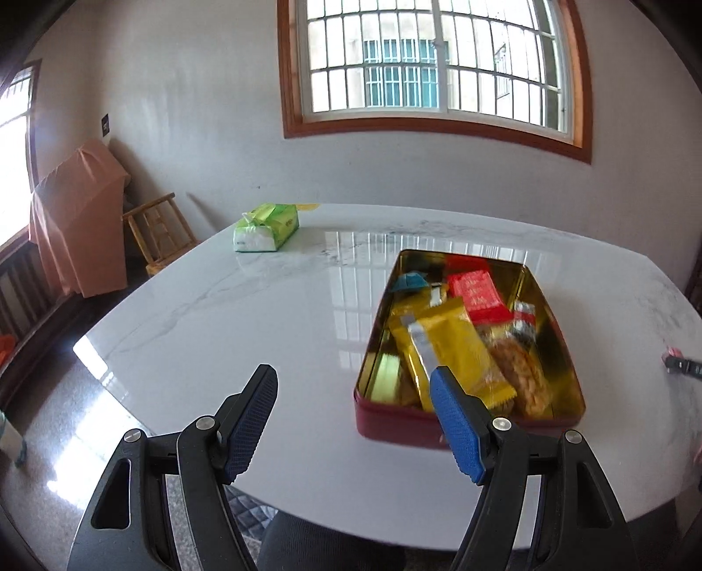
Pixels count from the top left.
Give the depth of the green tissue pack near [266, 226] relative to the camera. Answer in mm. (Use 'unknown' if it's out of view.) 472
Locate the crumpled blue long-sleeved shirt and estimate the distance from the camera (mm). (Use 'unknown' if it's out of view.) unknown
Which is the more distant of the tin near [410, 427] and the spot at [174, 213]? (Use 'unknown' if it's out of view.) spot at [174, 213]
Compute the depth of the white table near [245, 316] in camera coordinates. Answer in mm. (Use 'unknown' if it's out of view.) 331
